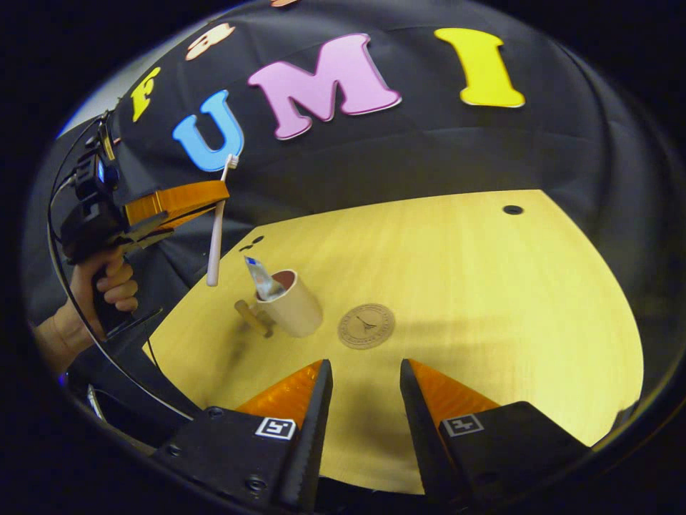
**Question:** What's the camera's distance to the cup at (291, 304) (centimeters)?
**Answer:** Close to 34 cm.

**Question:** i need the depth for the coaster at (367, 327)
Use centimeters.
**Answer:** It's about 34 cm away.

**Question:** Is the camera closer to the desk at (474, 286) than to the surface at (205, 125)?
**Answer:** yep

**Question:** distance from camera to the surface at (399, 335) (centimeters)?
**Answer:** Looks like 31 cm.

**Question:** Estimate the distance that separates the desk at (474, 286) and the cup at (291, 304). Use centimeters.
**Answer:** Close to 29 cm.

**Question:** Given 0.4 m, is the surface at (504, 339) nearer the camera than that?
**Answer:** yep

